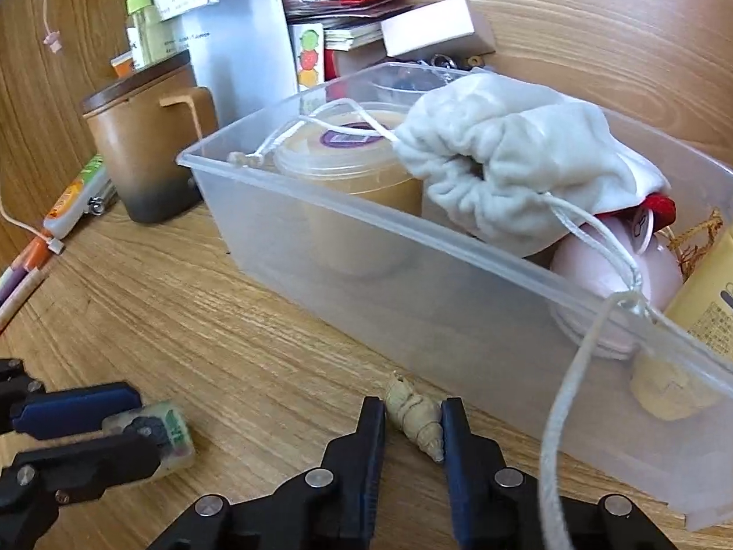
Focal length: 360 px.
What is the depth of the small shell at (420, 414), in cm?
12.0
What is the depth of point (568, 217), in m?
0.09
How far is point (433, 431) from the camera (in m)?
0.11
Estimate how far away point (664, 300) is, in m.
0.11
